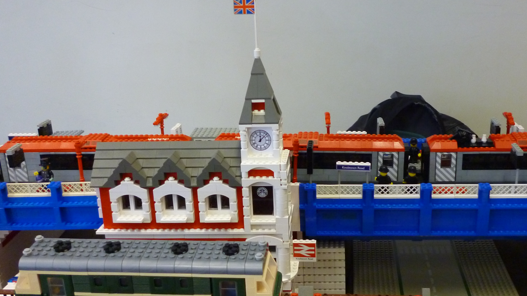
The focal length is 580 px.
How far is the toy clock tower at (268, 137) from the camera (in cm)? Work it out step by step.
Endpoints: (257, 55), (263, 235)
Physical size ≈ 22.8 cm
Size in the image = √((263 - 257)² + (235 - 55)²) = 180 px
Depth = focal length × physical size / size in the image = 580 × 22.8 / 180 = 73.5 cm
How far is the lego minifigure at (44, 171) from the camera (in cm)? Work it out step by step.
Endpoints: (44, 158), (44, 182)
Physical size ≈ 3.5 cm
Size in the image = 182 - 158 = 24 px
Depth = focal length × physical size / size in the image = 580 × 3.5 / 24 = 84.6 cm
